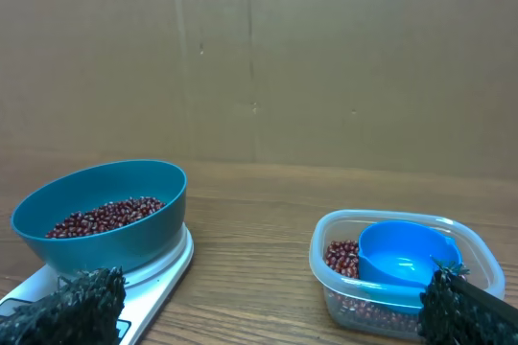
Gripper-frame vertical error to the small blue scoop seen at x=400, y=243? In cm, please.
12.6 centimetres down

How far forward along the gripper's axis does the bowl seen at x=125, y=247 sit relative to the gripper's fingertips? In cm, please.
~15.5 centimetres

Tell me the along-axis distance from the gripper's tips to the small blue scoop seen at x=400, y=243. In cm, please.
~18.4 centimetres

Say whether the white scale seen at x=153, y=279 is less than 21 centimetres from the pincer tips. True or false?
false

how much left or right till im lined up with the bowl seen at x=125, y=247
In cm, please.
14.0 centimetres to the left

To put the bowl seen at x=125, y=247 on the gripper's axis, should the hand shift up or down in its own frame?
down

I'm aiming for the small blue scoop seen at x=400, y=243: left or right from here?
right

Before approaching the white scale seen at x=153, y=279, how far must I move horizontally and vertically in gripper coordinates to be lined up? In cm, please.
13.1 centimetres to the left / 16.5 centimetres down

